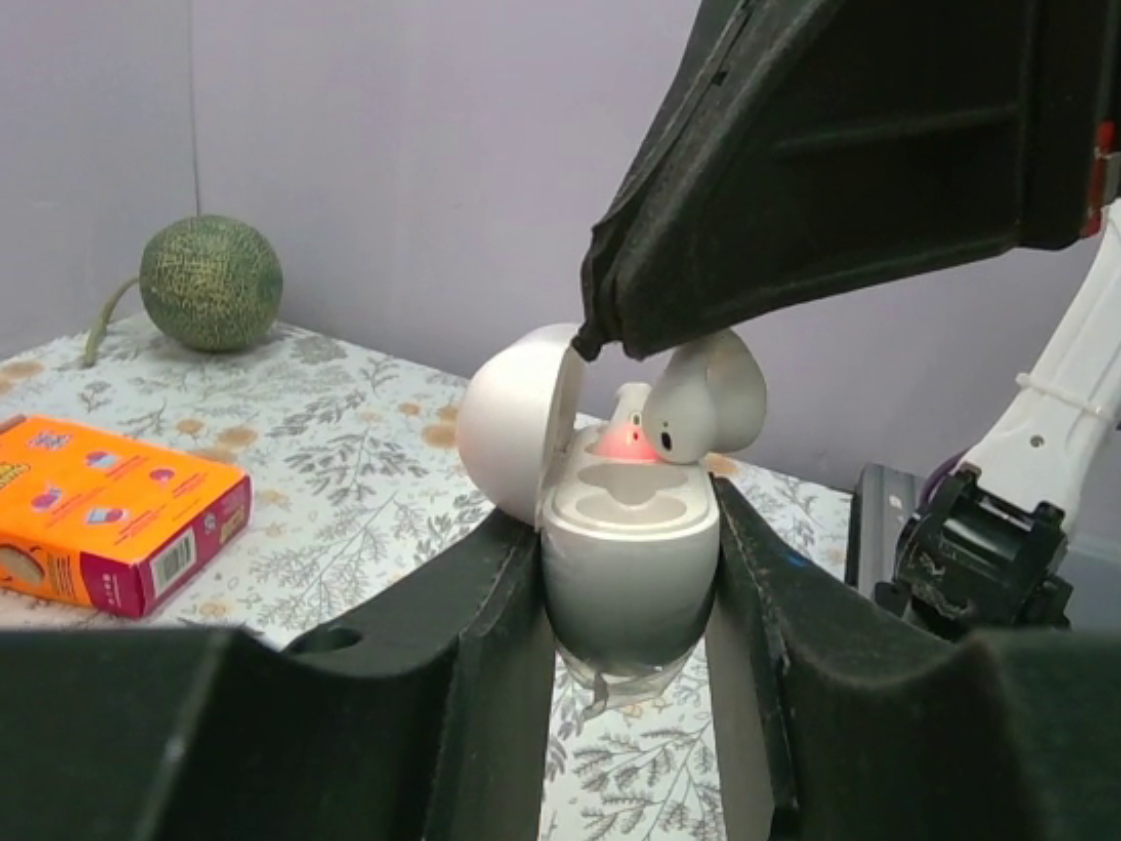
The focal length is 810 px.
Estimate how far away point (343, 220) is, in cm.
81.3
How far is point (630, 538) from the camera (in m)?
0.103
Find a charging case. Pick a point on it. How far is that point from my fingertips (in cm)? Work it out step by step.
Where the fingertips would meet: at (632, 490), depth ≈ 14.9 cm
Charging case: at (630, 528), depth ≈ 10.4 cm
Ahead = object depth - fingertip depth = 10.4 - 14.9 = -4.5 cm
Right of the fingertips ≈ 0.0 cm
Down from the fingertips ≈ -0.1 cm
Distance = √(ahead² + right² + down²) = √((-4.5)² + 0.0² + (-0.1)²) = 4.5 cm
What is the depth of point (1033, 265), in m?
0.662
